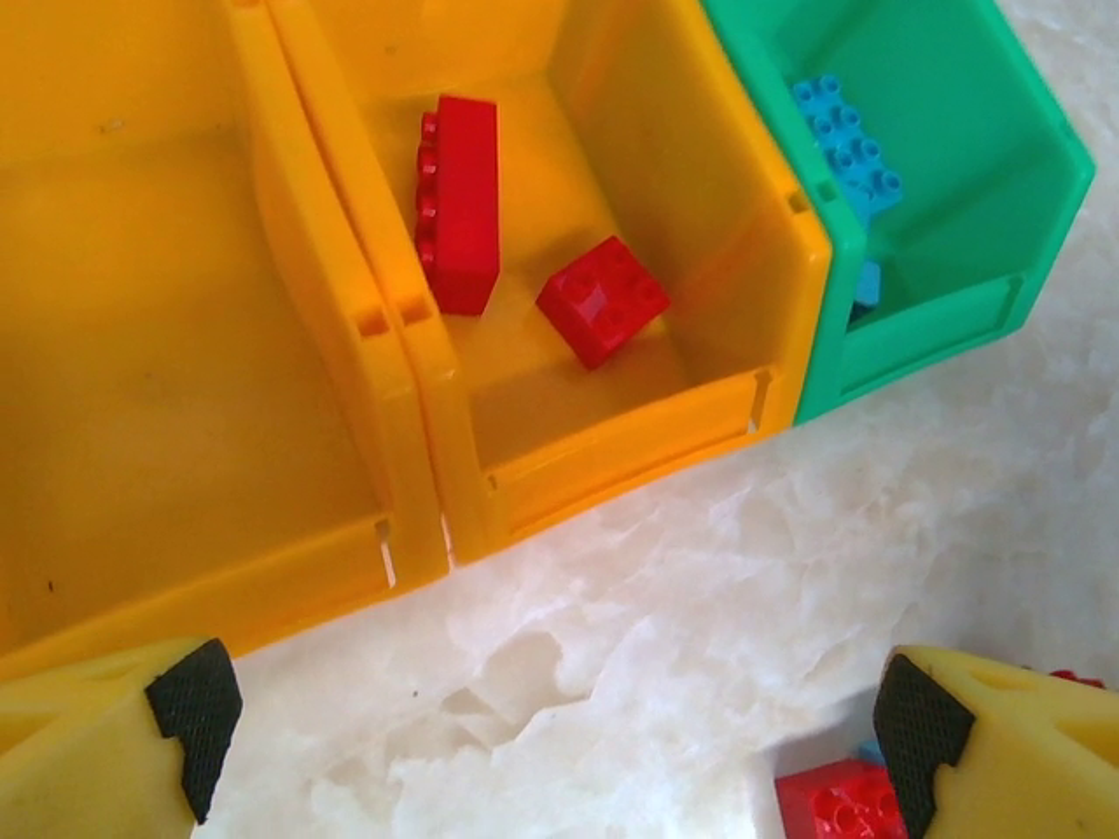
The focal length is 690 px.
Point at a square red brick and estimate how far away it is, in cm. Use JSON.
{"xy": [602, 299], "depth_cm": 23.1}
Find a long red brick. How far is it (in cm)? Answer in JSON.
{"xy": [460, 201], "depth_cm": 21.3}
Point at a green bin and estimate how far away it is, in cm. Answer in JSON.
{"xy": [979, 156], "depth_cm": 25.4}
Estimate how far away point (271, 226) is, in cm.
20.2
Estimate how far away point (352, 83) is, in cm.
23.7
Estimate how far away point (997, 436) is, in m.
0.29
